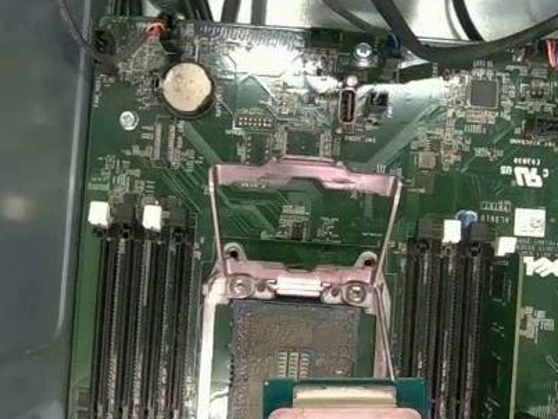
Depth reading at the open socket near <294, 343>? I'd estimate 22.2 cm.
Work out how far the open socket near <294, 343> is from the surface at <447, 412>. About 6.9 cm apart.
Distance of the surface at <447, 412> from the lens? The camera is 21.7 cm from the surface at <447, 412>.
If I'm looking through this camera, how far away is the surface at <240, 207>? 23.0 cm.
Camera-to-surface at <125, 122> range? 23.3 cm or so.
